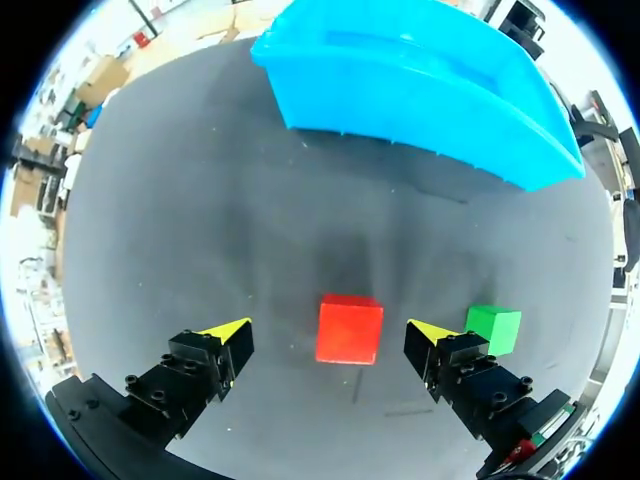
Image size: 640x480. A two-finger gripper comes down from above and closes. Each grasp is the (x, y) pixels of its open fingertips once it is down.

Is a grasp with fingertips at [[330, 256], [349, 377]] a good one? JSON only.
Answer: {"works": true}

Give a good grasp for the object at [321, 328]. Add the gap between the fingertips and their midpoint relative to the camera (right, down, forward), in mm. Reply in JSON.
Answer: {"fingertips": [[299, 319], [390, 322]], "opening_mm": 52, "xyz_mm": [10, 43, 112]}

